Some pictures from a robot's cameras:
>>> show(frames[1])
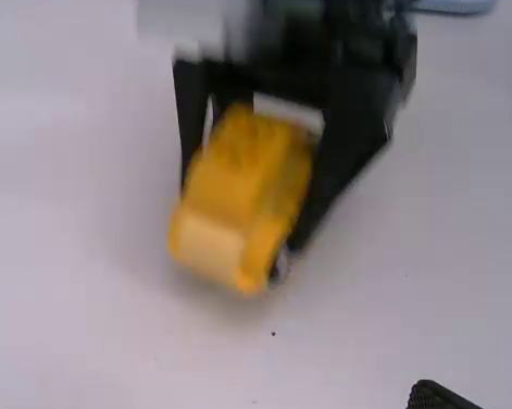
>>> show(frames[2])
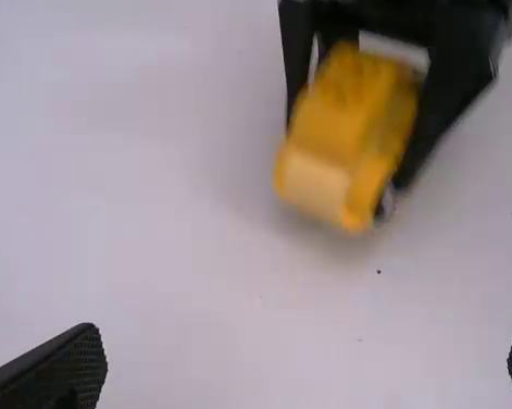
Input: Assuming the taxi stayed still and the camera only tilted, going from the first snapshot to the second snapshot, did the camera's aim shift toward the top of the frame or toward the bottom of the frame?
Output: Toward the bottom of the frame
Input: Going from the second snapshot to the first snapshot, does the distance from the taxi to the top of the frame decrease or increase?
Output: Increase
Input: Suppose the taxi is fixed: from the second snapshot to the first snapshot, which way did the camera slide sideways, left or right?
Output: Right
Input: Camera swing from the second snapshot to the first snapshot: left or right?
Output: Right
